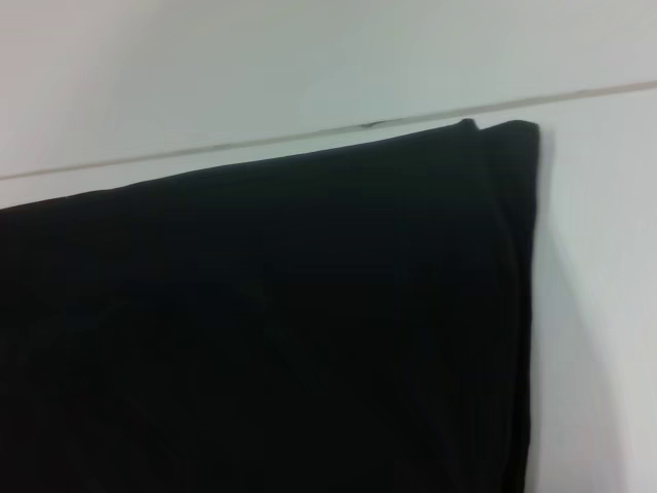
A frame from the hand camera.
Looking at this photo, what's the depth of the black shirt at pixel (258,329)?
Depth: 12.5in.
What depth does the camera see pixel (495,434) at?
9.6in.
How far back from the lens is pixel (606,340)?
About 9.6in.
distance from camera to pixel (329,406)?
It's roughly 10.9in from the lens.
